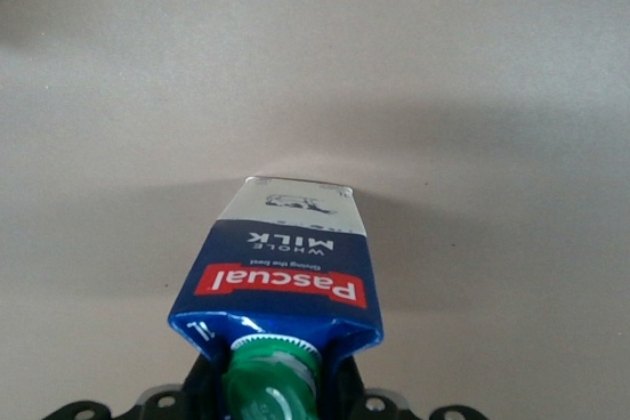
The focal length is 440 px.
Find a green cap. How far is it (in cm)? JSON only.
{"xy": [274, 398], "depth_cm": 12.6}
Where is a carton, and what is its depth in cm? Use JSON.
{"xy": [279, 280], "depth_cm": 15.1}
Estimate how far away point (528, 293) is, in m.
0.34
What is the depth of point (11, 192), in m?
0.32
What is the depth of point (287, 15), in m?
0.29
